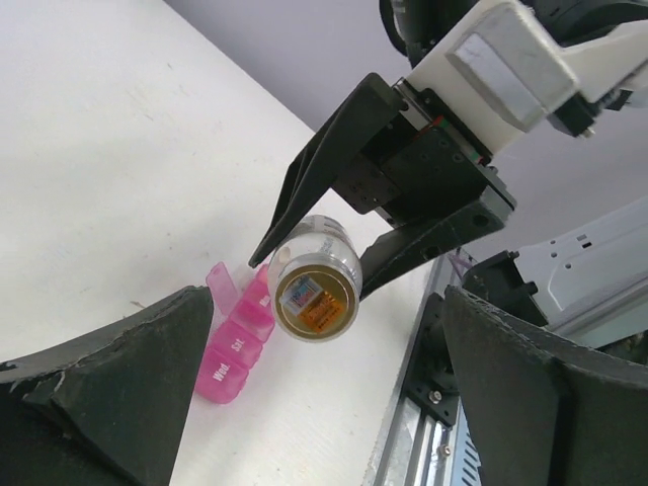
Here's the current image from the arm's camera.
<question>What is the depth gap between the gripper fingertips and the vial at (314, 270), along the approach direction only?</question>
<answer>2.1 cm</answer>
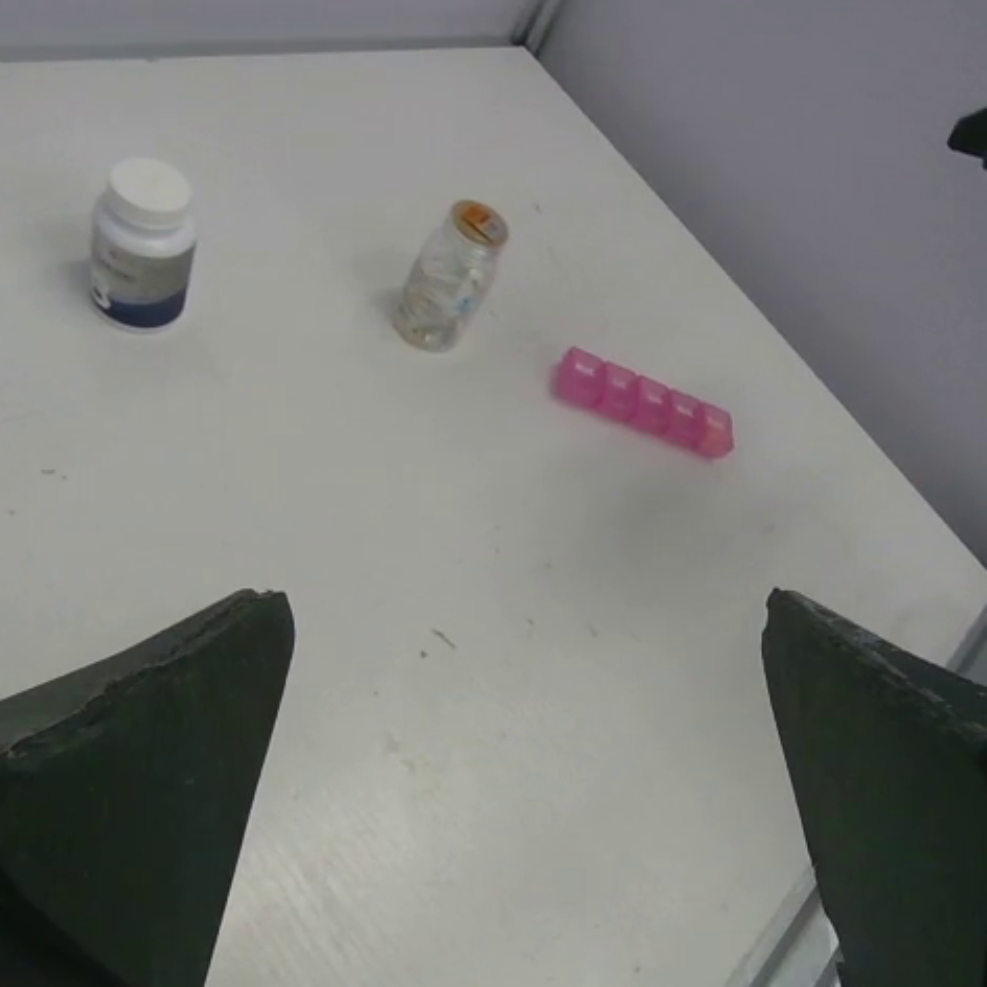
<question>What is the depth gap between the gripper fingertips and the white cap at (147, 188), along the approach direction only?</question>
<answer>29.6 cm</answer>
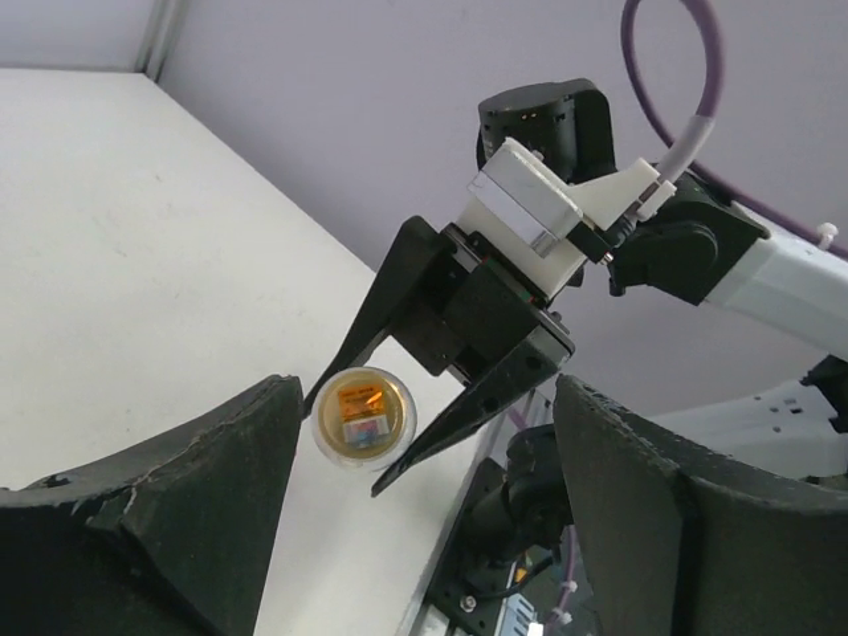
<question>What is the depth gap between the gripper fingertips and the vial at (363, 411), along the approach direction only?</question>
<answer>2.9 cm</answer>
